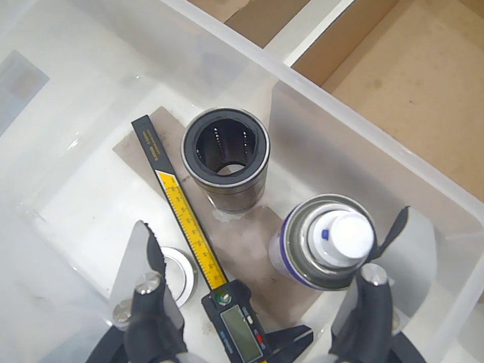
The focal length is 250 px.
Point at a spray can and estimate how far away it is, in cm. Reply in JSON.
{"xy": [325, 238], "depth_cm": 8.5}
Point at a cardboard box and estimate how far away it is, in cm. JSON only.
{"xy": [462, 56], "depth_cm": 23.8}
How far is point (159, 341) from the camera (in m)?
0.069
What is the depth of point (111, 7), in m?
0.166
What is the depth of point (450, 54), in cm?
23.8
